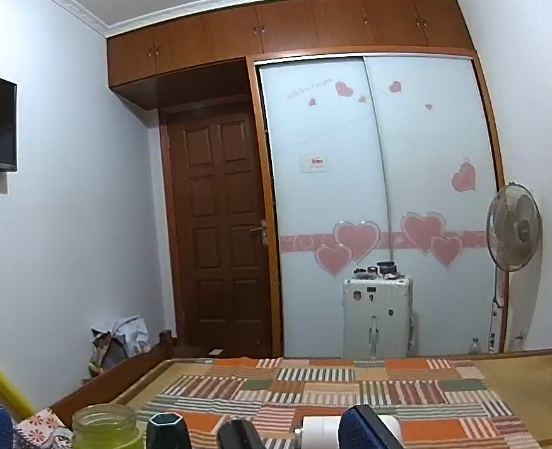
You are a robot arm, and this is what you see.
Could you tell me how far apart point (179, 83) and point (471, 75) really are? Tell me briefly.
The Euclidean distance from point (179, 83) to point (471, 75) measures 2.09 metres.
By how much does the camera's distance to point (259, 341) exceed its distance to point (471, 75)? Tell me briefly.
Along the optical axis, point (259, 341) is offset behind point (471, 75) by 0.73 metres.
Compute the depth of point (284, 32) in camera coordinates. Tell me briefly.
The depth of point (284, 32) is 2.44 metres.
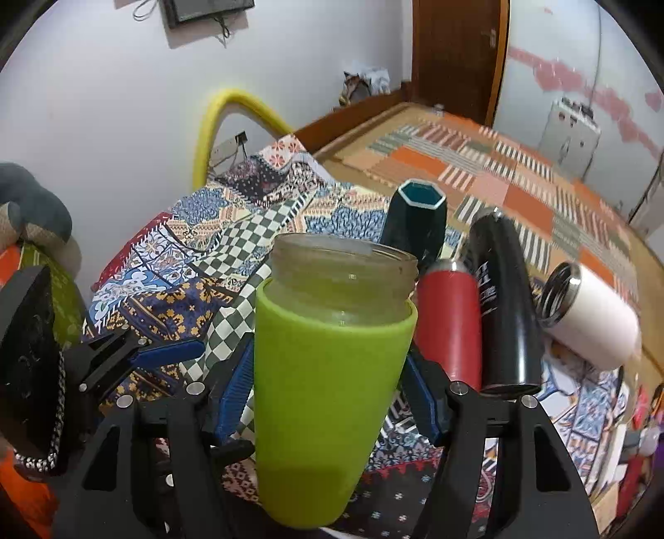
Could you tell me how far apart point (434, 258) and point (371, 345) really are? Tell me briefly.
The Euclidean distance from point (434, 258) to point (371, 345) measures 0.20 metres.
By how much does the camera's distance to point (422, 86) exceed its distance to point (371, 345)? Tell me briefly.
Along the optical axis, point (422, 86) is offset behind point (371, 345) by 1.94 metres.
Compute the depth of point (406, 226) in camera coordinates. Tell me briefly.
The depth of point (406, 226) is 0.23 metres.
